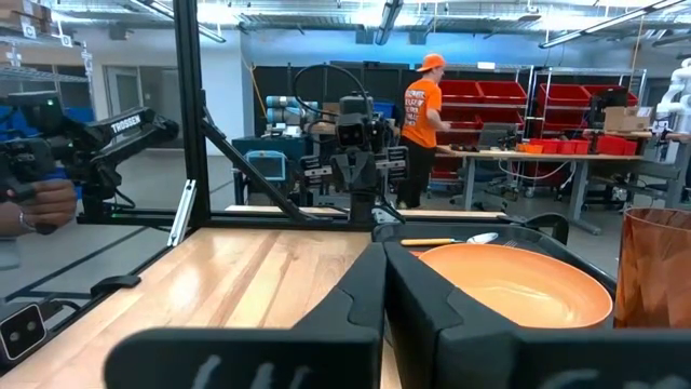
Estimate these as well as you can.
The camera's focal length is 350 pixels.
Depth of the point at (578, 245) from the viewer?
~304.4 centimetres.
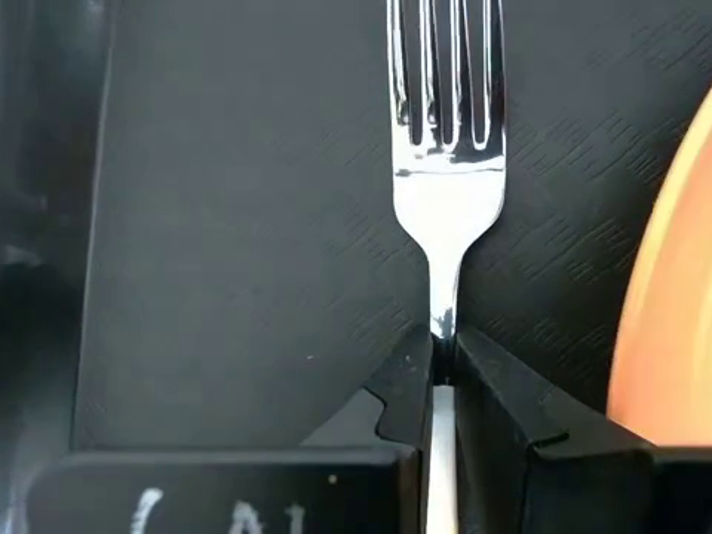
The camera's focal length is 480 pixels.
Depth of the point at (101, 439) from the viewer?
~13.6 centimetres.
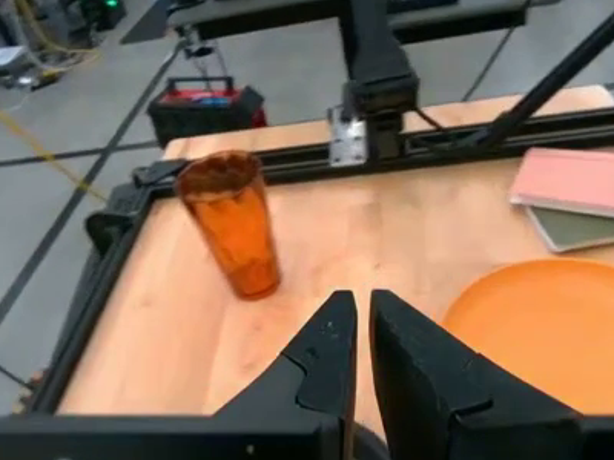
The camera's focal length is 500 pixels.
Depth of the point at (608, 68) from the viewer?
~267.8 centimetres.
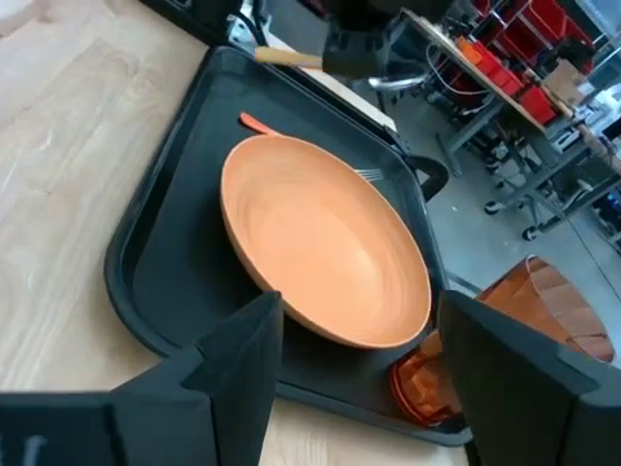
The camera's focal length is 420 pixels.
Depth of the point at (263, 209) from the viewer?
~39.9 centimetres.
